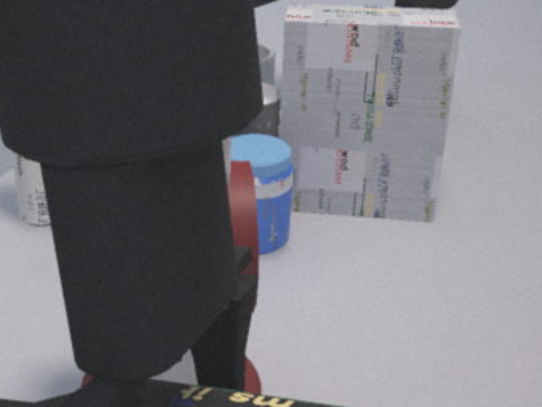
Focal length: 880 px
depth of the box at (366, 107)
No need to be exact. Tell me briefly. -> Approximately 0.89 m.
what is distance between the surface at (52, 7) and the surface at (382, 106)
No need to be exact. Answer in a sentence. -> I'd say 0.71 m.
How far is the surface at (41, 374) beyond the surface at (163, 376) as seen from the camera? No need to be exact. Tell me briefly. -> Roughly 0.10 m farther from the camera.
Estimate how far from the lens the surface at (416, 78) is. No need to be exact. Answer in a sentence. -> It's about 0.87 m away.
